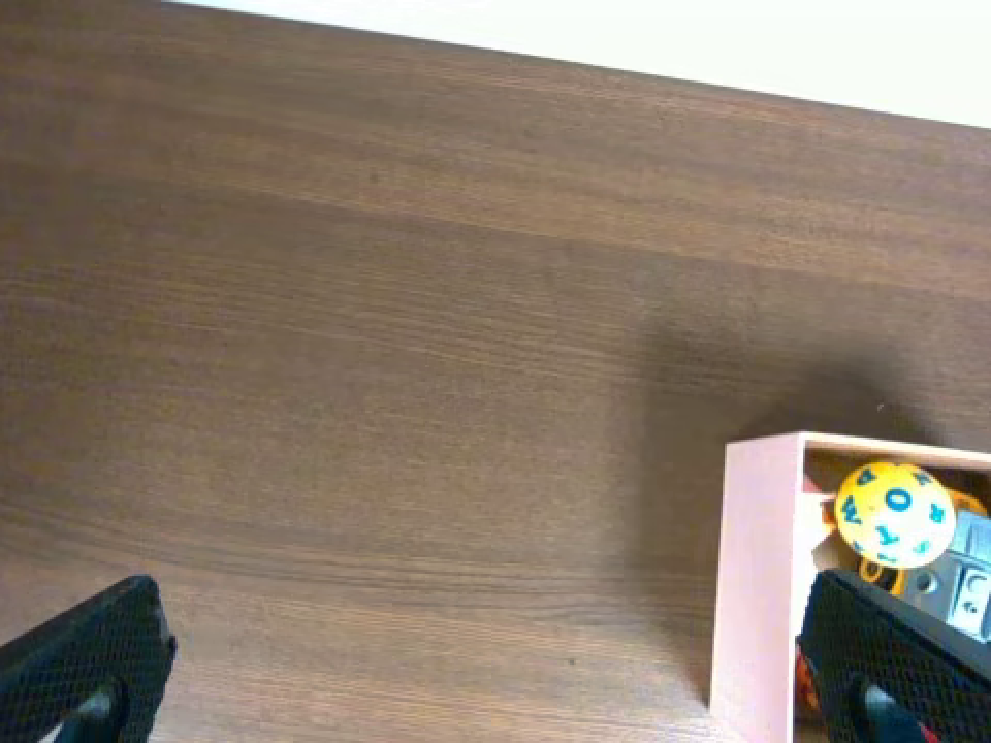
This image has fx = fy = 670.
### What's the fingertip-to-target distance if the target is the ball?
38.8 centimetres

